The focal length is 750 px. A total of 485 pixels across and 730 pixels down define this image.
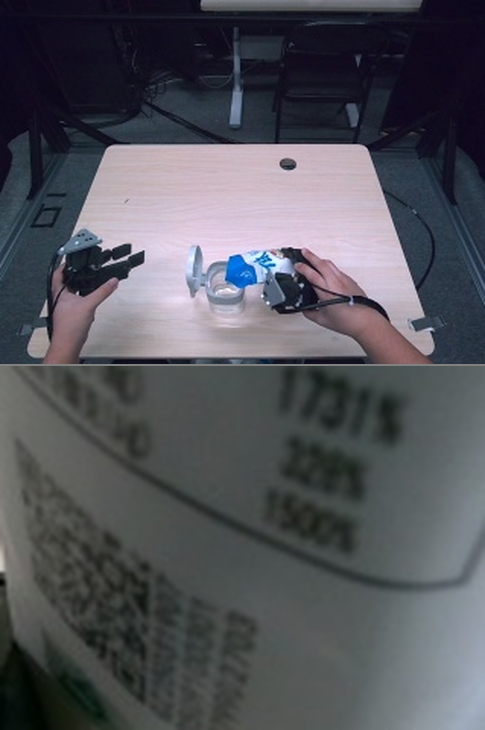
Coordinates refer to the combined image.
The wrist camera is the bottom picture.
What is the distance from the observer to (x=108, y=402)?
1.87 inches

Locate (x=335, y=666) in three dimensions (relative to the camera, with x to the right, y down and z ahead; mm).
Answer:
(6, 8, 52)

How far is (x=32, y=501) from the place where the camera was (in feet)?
0.19

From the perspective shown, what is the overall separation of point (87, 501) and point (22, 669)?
1.26 inches

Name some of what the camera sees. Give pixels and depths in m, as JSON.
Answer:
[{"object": "pouch", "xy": [286, 504], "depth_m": 0.046}]

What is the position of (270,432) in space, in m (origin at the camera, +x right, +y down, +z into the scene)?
(0.001, -0.007, 0.043)

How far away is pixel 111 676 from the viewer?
0.214 ft

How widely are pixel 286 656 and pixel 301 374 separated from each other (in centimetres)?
2.1

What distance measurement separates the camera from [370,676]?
0.171 ft

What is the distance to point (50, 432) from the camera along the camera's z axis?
5.3 cm

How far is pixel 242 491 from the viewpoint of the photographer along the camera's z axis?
46 mm

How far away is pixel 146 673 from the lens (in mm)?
62

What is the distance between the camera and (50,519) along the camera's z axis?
59 millimetres
